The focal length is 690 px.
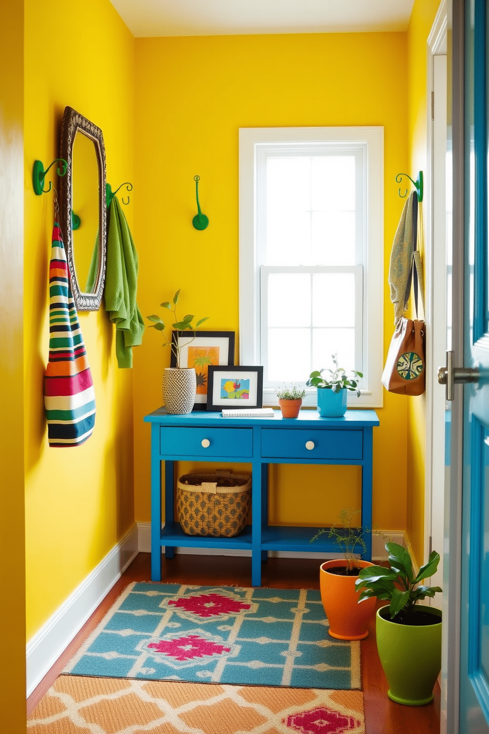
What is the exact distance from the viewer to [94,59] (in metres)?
2.83

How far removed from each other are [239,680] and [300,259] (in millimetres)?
2051

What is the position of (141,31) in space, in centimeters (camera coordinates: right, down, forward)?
(-51, -166, 340)

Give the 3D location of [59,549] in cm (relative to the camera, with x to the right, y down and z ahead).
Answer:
(-66, 65, 246)

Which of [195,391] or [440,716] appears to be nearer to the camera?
[440,716]

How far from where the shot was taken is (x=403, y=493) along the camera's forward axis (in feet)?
11.4

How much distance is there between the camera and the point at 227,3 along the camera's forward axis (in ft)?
10.1

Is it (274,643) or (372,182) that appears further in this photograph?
(372,182)

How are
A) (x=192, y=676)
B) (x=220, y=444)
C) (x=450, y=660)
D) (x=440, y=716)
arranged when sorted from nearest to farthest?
(x=450, y=660) → (x=440, y=716) → (x=192, y=676) → (x=220, y=444)

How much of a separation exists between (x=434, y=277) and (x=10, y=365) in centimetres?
174

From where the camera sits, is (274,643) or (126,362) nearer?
(274,643)

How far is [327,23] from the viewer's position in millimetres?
3283

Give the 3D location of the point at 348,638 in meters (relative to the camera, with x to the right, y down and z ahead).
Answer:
(0.39, 1.01, 2.57)

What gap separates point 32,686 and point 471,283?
1.82m

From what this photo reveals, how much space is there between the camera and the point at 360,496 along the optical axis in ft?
11.4

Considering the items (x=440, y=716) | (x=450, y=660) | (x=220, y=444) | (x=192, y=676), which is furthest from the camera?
(x=220, y=444)

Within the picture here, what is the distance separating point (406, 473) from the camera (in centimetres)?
343

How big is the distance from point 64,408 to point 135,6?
198 cm

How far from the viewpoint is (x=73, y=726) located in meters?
2.00

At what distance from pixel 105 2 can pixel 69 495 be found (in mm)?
2099

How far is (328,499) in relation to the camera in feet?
11.5

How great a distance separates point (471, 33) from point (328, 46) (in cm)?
210

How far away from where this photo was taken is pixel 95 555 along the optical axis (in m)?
2.88
